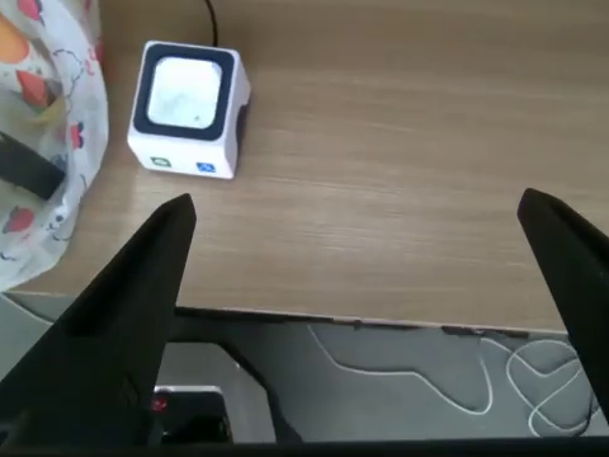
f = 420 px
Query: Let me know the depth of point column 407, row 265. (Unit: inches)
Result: 16.1 inches
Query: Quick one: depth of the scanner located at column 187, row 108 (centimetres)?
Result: 39.0 centimetres
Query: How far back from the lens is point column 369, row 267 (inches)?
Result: 16.1 inches
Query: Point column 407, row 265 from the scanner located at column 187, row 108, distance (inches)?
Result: 10.2 inches
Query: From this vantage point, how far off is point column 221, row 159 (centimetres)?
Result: 39.4 centimetres
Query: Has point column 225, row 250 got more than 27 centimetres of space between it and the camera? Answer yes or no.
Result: Yes
